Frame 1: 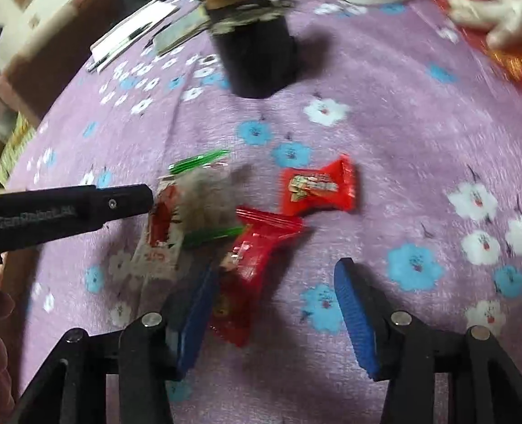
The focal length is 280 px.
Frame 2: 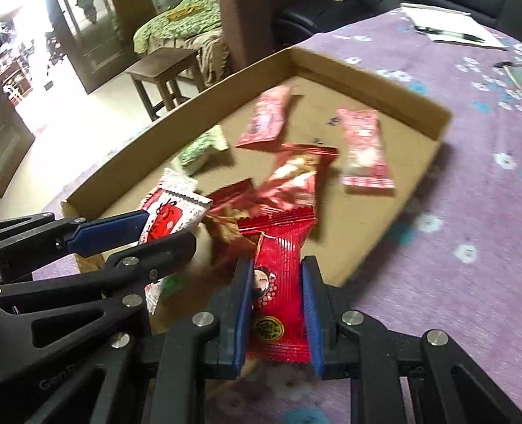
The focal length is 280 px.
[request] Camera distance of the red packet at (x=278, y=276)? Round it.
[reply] 11 cm.
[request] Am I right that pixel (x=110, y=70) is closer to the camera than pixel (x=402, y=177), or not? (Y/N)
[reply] N.
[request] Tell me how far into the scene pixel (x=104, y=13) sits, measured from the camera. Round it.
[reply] 198 cm.
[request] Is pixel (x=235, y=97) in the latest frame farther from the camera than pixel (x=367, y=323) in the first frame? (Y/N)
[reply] Y.
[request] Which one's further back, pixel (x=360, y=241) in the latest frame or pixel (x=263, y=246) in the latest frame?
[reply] Pixel (x=360, y=241) in the latest frame.
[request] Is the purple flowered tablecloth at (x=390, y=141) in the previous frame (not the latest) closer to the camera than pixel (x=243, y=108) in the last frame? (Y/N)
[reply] Y.
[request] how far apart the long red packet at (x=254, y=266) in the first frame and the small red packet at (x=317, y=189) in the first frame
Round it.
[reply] 5 cm.
